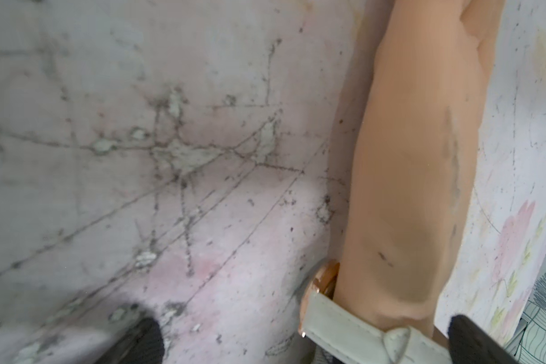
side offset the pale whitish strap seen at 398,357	3 centimetres right
